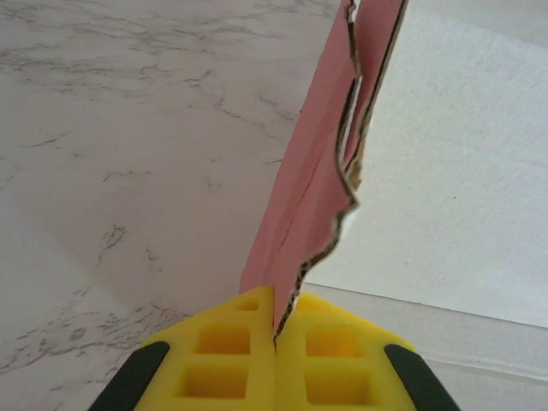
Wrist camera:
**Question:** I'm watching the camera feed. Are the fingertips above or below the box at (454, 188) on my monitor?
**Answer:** Below.

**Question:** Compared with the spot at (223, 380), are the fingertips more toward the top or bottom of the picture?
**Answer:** Top.

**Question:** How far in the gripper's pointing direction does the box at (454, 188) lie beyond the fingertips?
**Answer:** About 1.5 inches.

